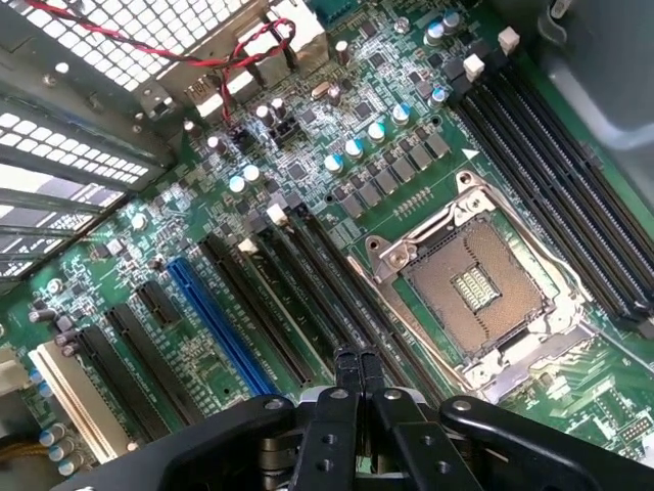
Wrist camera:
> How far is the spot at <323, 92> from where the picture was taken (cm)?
around 20.5 cm
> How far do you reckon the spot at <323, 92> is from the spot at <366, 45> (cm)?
around 3.3 cm
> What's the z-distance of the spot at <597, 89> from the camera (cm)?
around 18.3 cm
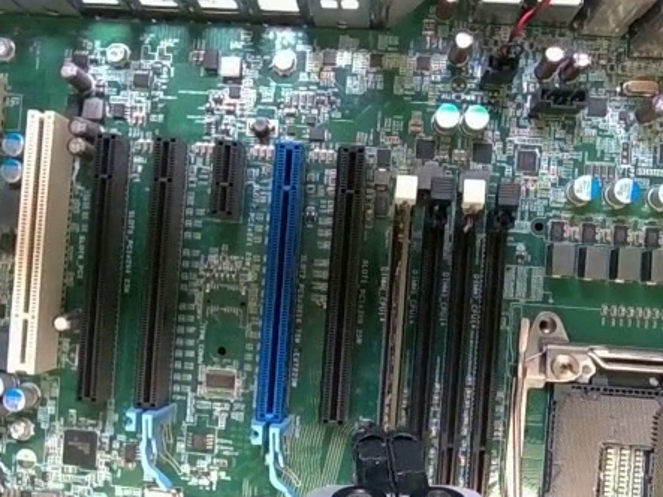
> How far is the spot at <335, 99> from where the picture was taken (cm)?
around 20.3 cm
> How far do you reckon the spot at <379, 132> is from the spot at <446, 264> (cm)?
around 5.0 cm
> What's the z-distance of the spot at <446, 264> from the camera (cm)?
around 19.5 cm
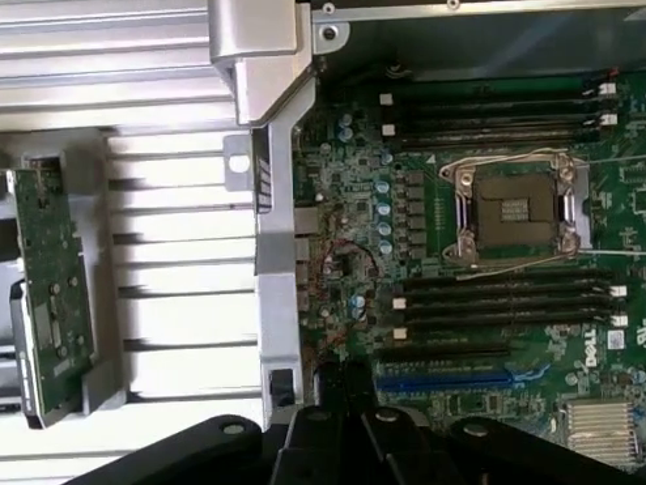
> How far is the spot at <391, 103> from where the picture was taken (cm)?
around 33.9 cm
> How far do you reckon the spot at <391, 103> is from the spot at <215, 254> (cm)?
around 16.3 cm
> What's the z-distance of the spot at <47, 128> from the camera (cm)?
around 36.3 cm
